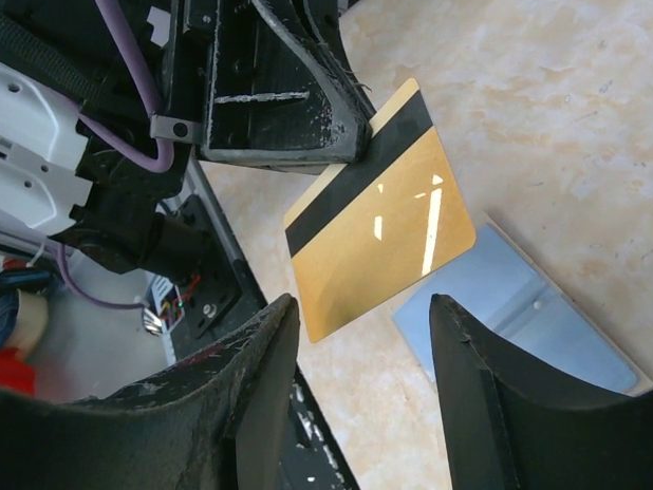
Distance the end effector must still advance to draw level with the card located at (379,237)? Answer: Estimated 0.8 cm.
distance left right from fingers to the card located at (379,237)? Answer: 0.4 cm to the right or so.
